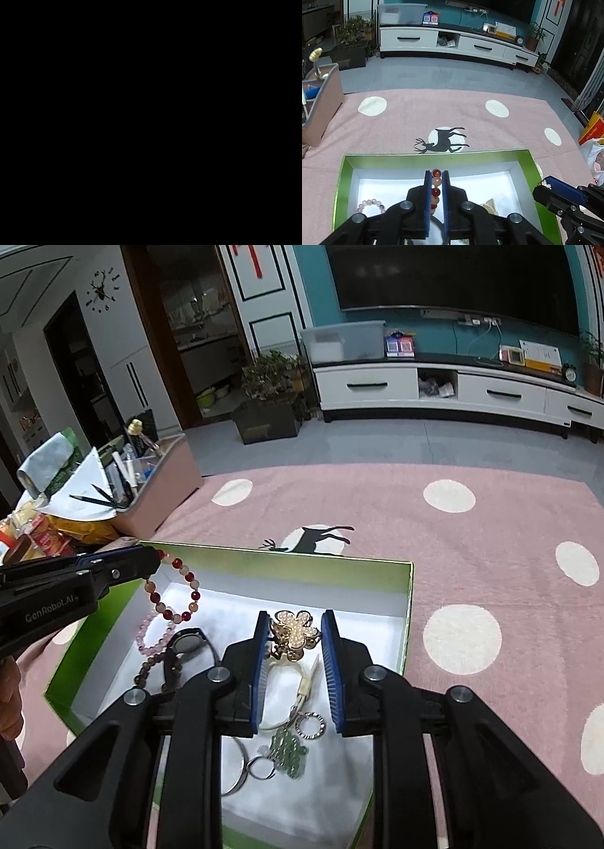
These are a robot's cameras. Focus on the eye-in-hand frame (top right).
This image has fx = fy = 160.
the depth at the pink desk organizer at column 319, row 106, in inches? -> about 8.7 in
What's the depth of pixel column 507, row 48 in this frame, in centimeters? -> about 172.1 cm
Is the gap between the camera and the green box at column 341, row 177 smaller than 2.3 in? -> no
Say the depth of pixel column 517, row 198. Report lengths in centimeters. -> about 24.2 cm
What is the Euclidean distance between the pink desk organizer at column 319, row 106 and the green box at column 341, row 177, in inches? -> about 7.2 in
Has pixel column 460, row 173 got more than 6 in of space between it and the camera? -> yes
